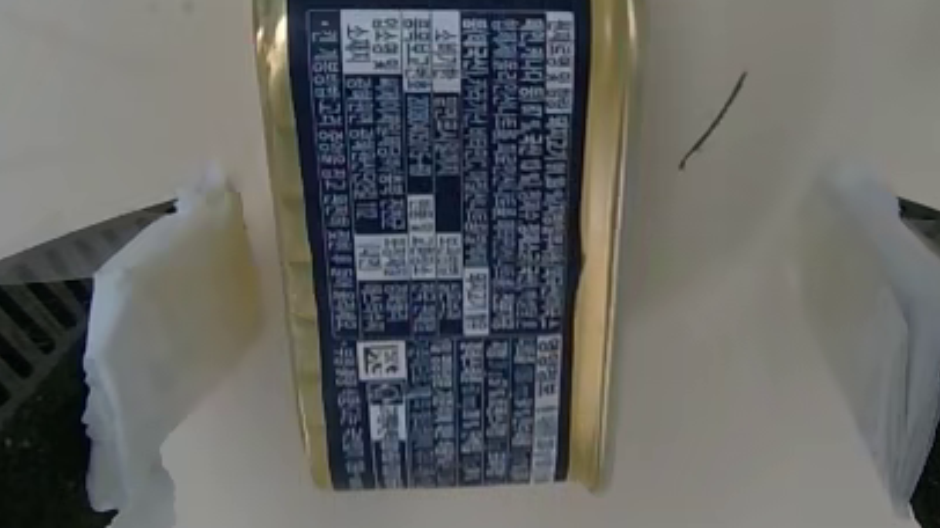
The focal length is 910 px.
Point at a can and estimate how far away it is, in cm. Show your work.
Position in the image: (450, 54)
Edges: (274, 198), (621, 198)
Apparent size = 621 - 274 = 347 px
True size ~ 4.9 cm
Depth = focal length * true size / apparent size = 910 * 4.9 / 347 = 12.9 cm
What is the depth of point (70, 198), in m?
0.17
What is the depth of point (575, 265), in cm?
13.8
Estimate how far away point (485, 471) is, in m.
0.15
